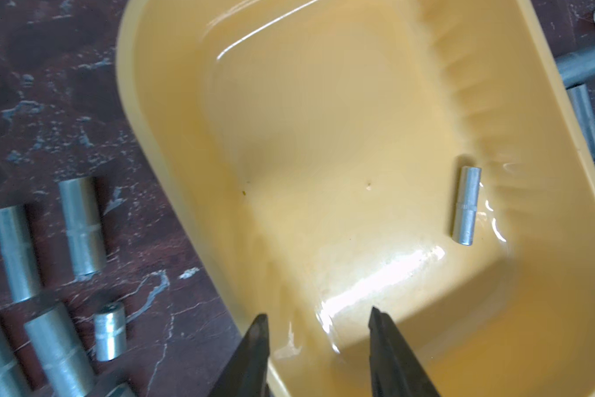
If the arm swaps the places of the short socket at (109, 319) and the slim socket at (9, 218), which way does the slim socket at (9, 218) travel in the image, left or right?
right
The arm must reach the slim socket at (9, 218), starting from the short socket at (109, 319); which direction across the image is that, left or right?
left
